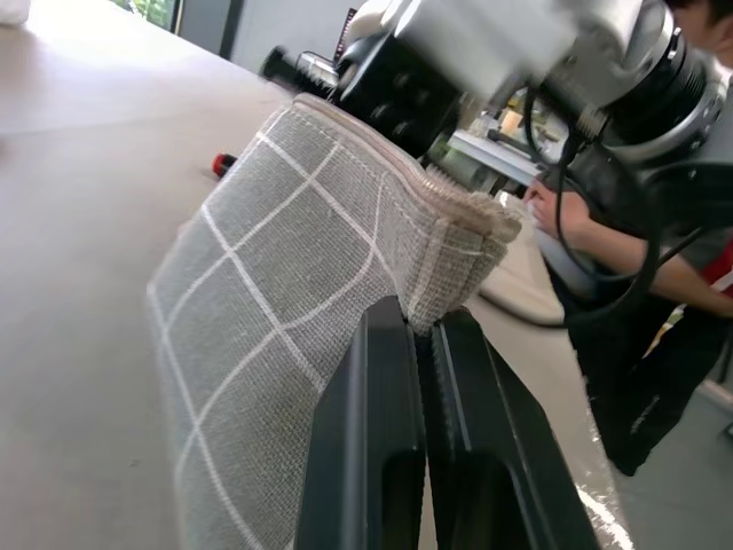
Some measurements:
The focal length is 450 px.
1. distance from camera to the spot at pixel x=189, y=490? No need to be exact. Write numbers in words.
Five inches.
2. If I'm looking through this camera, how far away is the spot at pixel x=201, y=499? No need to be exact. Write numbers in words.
Four inches.
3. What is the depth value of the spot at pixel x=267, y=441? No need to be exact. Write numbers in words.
Four inches.
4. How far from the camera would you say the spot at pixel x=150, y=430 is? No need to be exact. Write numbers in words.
Five inches.
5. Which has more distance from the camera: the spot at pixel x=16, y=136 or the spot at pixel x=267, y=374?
The spot at pixel x=16, y=136.
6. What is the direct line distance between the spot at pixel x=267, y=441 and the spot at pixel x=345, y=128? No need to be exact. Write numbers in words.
Three inches.
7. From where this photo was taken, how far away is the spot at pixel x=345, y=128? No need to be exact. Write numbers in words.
Five inches.
